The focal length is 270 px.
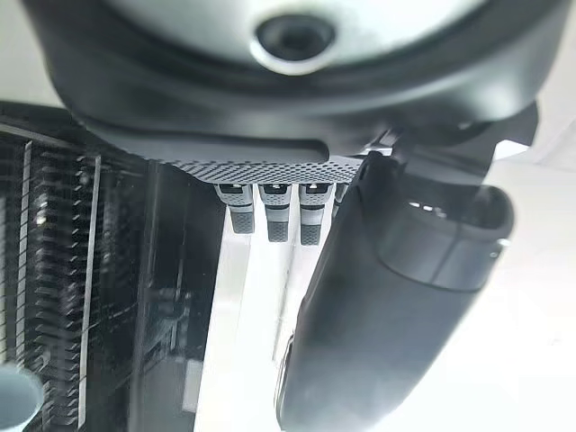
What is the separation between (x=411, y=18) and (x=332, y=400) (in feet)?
0.306

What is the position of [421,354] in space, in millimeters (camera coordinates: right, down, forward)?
(32, 33, 71)

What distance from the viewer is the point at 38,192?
43.0 cm

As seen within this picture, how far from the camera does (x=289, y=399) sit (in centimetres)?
8.6

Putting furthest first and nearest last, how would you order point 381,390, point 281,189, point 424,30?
1. point 281,189
2. point 381,390
3. point 424,30

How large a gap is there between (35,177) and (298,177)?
530mm

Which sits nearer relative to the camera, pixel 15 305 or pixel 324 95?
pixel 324 95

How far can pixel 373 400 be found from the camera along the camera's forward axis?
77 millimetres

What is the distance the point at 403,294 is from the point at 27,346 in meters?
0.669

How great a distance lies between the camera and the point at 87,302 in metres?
0.454

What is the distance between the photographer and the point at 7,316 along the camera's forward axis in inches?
18.25

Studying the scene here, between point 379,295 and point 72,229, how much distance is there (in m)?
0.533

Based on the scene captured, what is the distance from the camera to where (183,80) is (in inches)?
2.16

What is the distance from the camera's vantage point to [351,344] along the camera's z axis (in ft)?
0.238

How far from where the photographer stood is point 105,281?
1.475 ft

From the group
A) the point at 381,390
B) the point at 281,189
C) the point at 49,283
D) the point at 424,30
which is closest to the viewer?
the point at 424,30

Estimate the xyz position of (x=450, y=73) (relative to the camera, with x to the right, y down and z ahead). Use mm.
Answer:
(29, -30, 53)

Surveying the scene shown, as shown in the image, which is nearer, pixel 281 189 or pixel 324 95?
pixel 324 95

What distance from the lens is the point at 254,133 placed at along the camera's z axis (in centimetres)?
6.5

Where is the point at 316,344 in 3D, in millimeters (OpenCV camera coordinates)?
(4, 33, 76)

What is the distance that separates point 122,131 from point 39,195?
0.528 meters

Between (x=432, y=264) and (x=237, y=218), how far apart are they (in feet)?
0.403

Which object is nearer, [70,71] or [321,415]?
[70,71]
